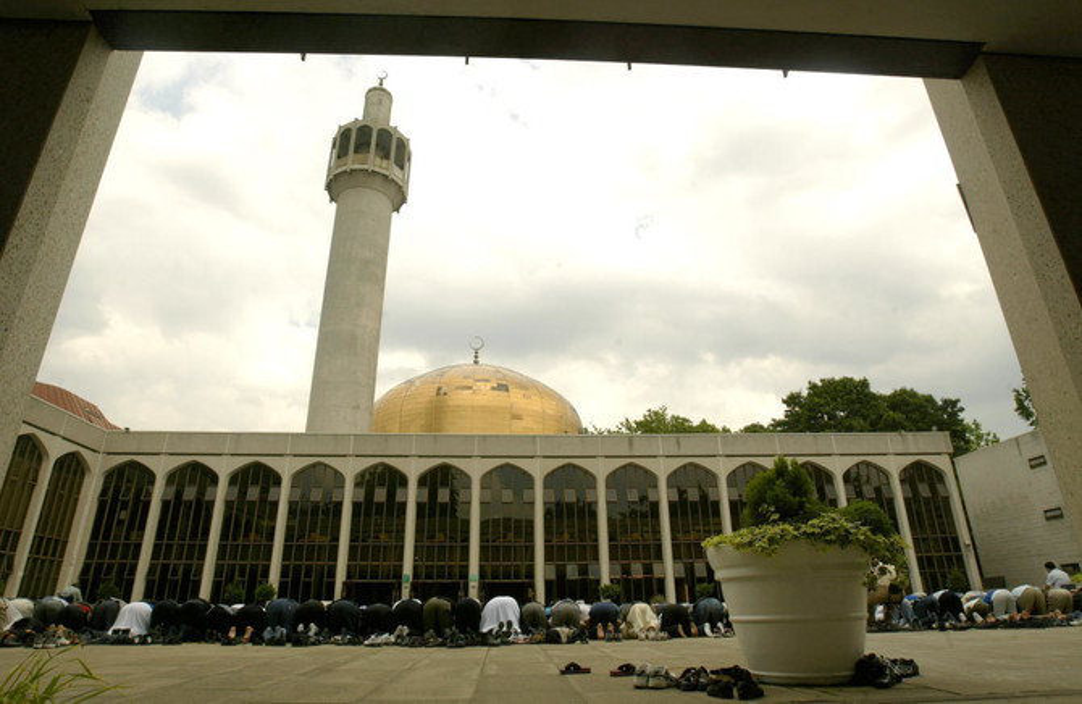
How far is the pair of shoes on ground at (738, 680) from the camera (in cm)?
392.8
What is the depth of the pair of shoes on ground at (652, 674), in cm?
449.6
